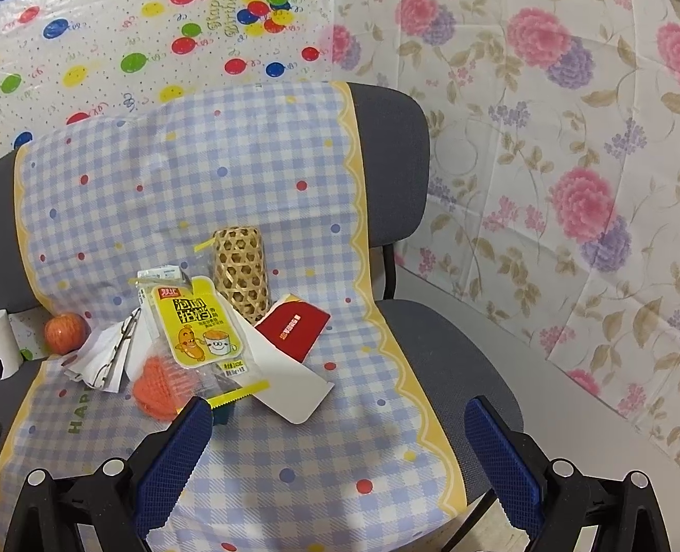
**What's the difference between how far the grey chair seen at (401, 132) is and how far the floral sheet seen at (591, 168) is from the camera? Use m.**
~0.135 metres

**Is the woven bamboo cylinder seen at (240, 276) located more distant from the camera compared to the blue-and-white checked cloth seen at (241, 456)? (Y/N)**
Y

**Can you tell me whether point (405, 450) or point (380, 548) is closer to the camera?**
point (380, 548)

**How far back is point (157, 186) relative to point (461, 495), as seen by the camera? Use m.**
~0.162 metres

